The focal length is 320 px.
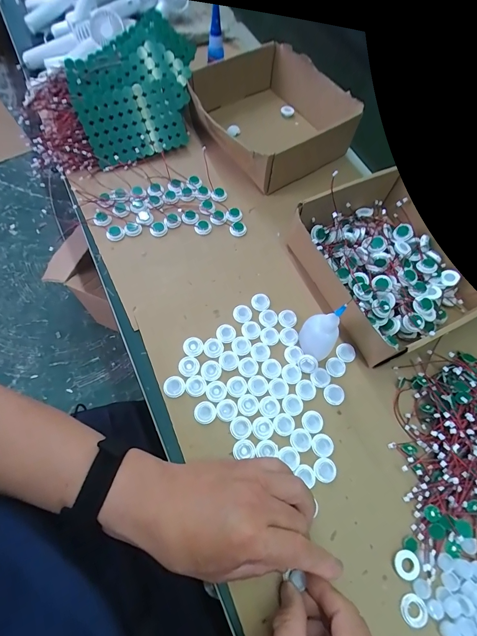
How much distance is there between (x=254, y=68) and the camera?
1.745ft

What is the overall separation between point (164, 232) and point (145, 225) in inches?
1.16

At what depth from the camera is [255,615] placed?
0.276m

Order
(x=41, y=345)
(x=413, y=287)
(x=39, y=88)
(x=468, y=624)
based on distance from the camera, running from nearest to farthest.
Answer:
(x=468, y=624) → (x=413, y=287) → (x=39, y=88) → (x=41, y=345)

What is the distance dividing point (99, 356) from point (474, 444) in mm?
1051

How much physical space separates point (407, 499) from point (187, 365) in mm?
263

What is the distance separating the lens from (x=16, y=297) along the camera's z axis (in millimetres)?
1142

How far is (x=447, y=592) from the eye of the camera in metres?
0.288

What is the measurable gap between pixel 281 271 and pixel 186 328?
0.146 meters

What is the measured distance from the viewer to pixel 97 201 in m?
0.435

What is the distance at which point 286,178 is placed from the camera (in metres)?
0.469

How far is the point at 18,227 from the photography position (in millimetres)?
1290

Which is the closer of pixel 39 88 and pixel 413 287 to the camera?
pixel 413 287

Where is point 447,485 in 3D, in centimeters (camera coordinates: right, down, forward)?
(20.6, 16.5, 31.4)

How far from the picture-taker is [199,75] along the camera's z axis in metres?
0.484

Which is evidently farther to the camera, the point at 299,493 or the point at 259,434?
the point at 259,434

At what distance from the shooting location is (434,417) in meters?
0.343

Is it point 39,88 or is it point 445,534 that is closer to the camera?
point 445,534

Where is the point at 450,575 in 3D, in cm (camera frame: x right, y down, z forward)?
(19.5, 23.8, 29.4)

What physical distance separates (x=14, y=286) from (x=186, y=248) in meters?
1.042

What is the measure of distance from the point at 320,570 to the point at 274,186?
0.448m

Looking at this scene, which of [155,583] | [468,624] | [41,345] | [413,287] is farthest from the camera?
[41,345]

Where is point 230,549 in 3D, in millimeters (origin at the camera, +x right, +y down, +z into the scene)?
(-6, 171, 236)
